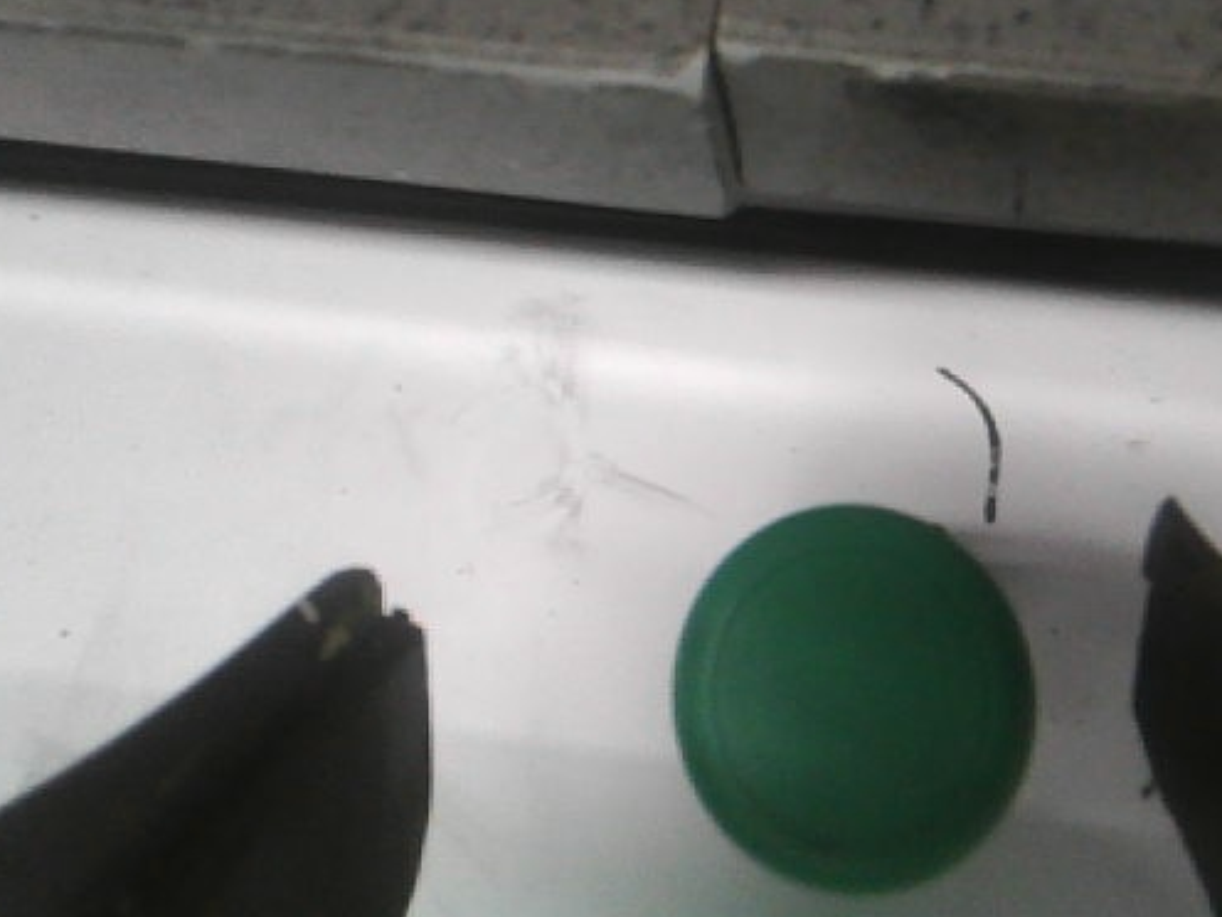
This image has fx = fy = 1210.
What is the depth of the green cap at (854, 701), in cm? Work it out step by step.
True span ~ 3.9 cm
Opposite edges: (673, 701), (1035, 701)
Apparent span = 1035 - 673 = 362 px
Depth = focal length * true span / apparent span = 1210 * 3.9 / 362 = 13.0 cm
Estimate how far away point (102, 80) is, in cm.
15.9
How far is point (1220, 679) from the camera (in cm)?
9.7
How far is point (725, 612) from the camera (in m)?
0.135
